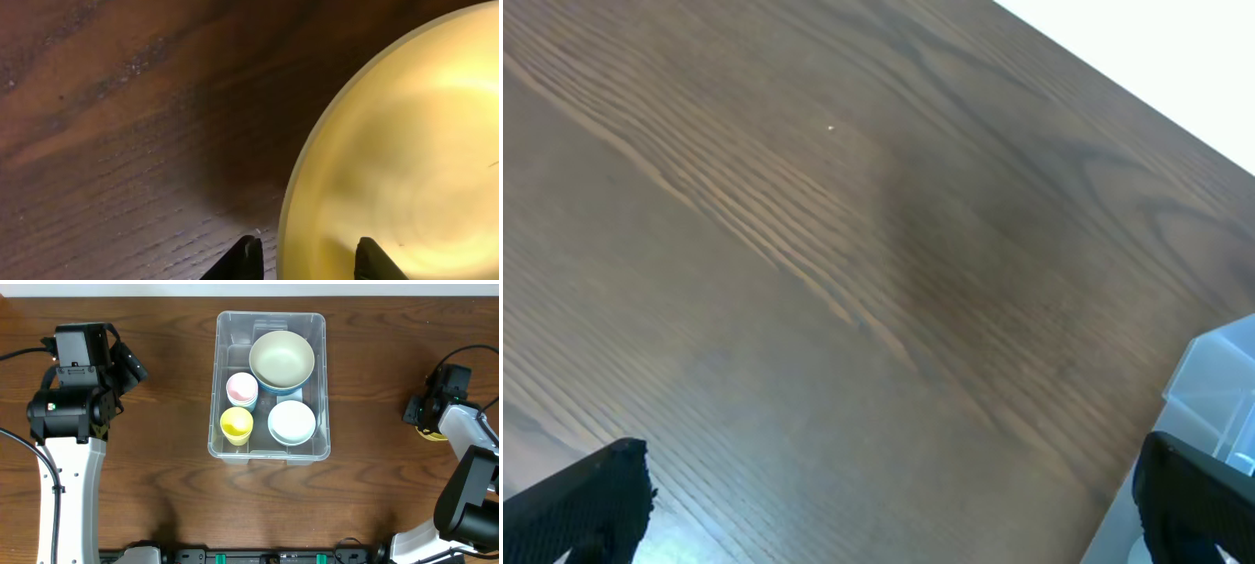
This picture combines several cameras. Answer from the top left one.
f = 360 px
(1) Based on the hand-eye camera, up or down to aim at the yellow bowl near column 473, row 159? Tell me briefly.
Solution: Up in the wrist-cam view.
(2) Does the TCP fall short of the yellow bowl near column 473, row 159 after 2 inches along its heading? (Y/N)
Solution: N.
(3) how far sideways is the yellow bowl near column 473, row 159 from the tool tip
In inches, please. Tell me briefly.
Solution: Maybe 2.2 inches to the right.
